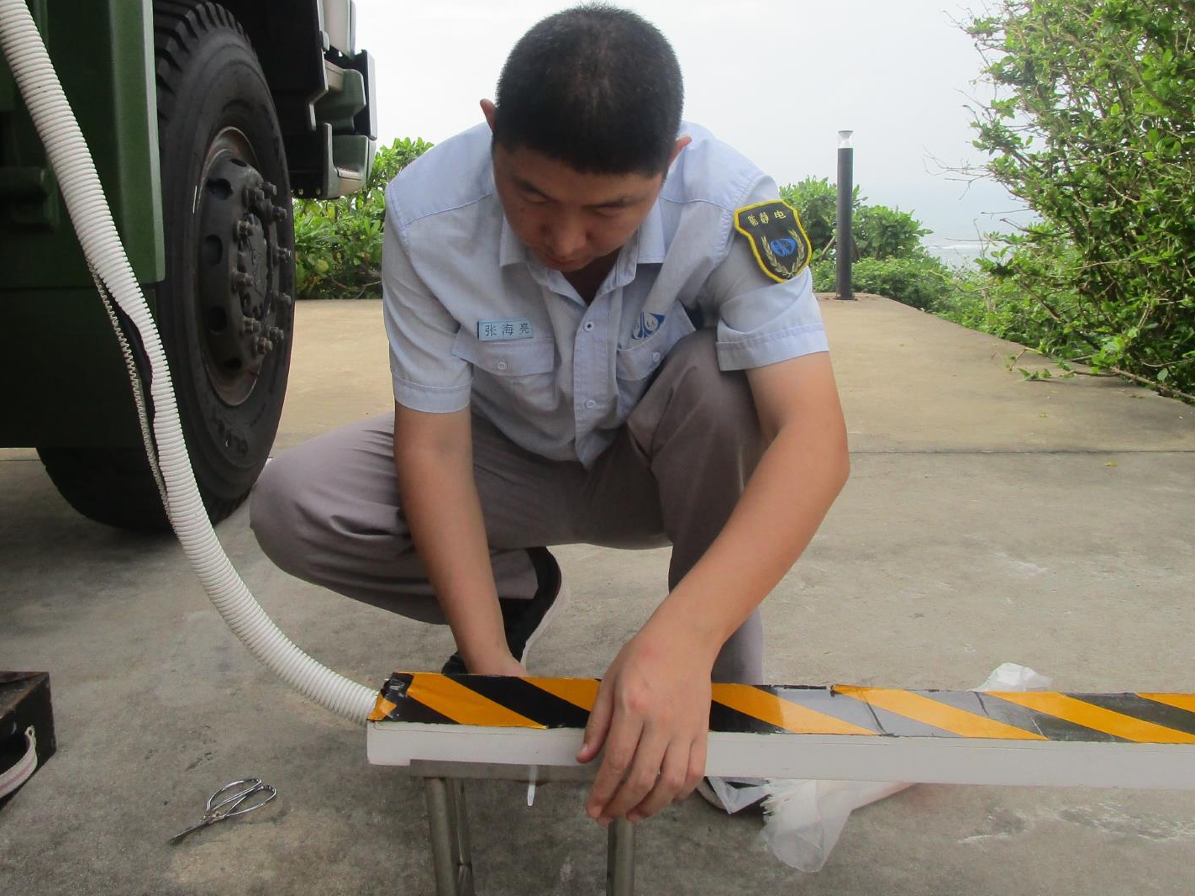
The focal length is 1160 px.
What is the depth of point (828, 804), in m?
1.232
